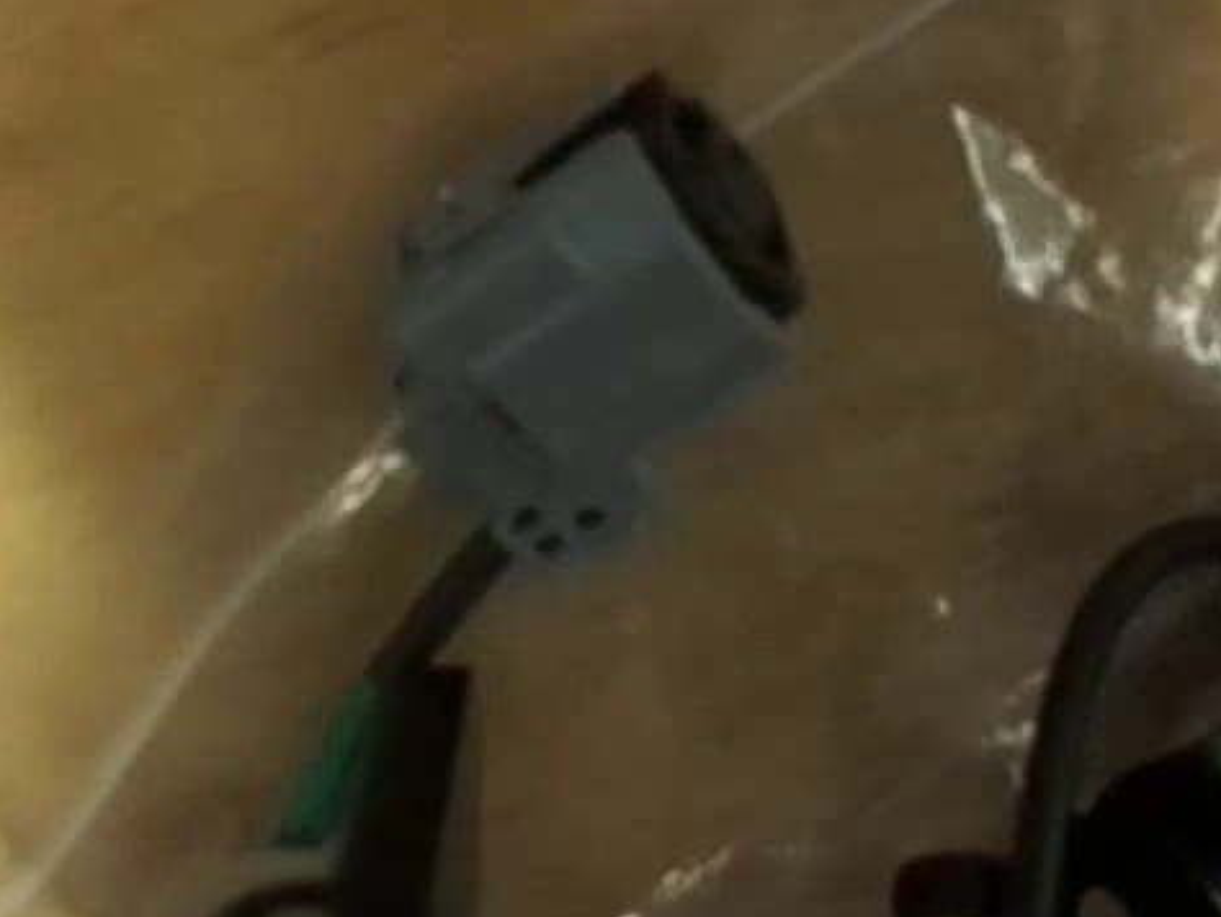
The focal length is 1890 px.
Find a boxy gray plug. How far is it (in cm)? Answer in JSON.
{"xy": [601, 271], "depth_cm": 13.0}
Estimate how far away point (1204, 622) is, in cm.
17.1
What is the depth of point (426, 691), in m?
0.149
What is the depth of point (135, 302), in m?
0.145
